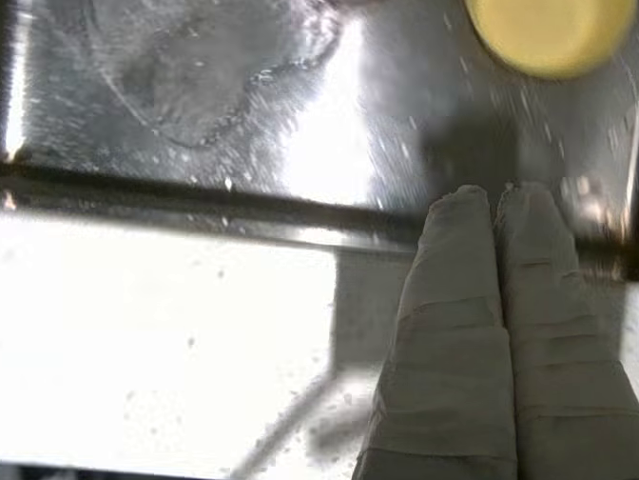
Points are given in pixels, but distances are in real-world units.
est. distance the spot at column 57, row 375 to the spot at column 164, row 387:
4 centimetres.
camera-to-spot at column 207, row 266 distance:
26 centimetres.
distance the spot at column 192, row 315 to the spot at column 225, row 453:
6 centimetres.
